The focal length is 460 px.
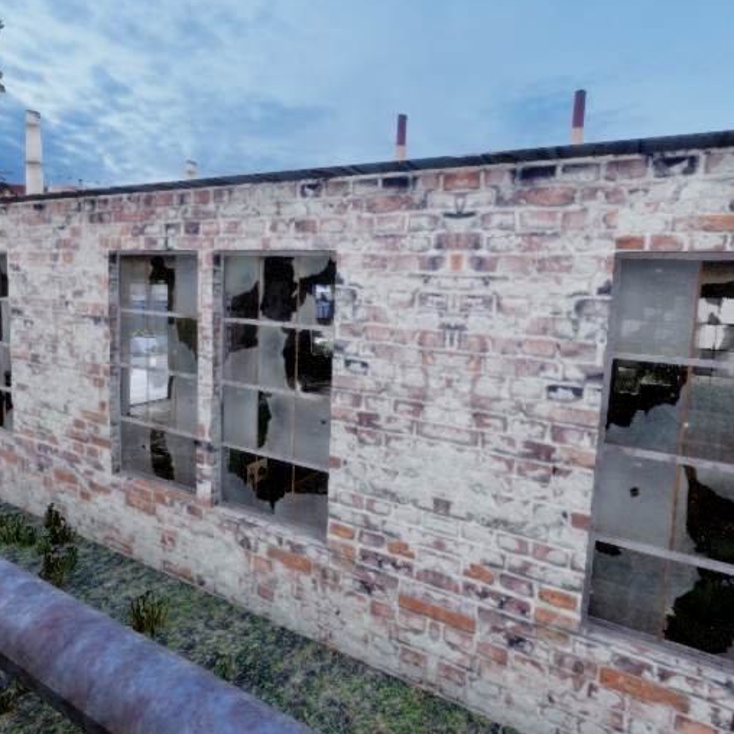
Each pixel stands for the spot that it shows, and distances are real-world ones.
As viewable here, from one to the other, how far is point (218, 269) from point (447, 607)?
442 centimetres

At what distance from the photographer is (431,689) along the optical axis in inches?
185

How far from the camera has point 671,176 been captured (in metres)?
3.14

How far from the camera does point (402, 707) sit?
4.54m

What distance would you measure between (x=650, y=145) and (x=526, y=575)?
358 centimetres

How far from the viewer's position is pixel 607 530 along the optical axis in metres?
7.66

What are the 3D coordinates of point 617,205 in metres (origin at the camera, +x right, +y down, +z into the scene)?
(1.92, -1.24, 3.34)

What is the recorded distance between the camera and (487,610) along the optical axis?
4.29 meters

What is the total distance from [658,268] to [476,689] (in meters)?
7.58

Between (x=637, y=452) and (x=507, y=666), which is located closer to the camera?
(x=637, y=452)

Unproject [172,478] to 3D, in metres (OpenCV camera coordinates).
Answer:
(-3.73, 2.14, 9.41)

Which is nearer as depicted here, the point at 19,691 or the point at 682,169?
the point at 682,169

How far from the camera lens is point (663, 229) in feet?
10.5

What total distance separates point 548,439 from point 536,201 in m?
1.98

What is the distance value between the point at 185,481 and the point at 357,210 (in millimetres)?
6951

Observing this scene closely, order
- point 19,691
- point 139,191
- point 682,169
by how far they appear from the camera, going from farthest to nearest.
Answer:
point 139,191 → point 19,691 → point 682,169

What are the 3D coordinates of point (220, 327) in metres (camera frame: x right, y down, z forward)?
(-1.76, -0.50, 5.74)

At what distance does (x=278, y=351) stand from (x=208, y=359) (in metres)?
14.4

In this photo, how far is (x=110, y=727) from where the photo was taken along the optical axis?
317cm

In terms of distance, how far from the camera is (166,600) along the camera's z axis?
19.8 feet

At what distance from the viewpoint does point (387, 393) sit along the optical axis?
14.9 ft

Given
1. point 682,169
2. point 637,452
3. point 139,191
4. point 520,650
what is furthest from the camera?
point 139,191

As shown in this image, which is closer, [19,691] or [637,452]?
[637,452]
